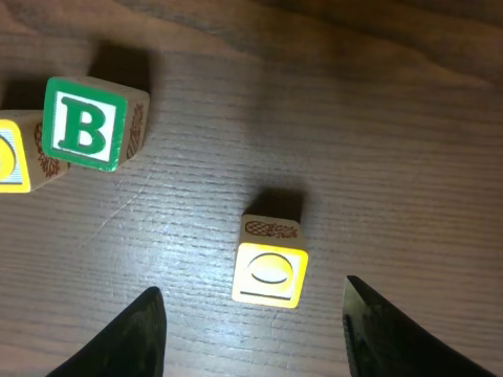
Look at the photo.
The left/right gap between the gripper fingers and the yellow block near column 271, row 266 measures 0.012 meters to the right.
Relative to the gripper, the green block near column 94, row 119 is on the left.
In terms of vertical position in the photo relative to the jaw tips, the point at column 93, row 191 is further up.
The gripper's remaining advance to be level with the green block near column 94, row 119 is 0.053 meters.
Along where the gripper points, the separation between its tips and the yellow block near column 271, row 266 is 0.045 meters.
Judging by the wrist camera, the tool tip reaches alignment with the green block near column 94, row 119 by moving up.
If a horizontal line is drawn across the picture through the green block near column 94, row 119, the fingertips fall below it.
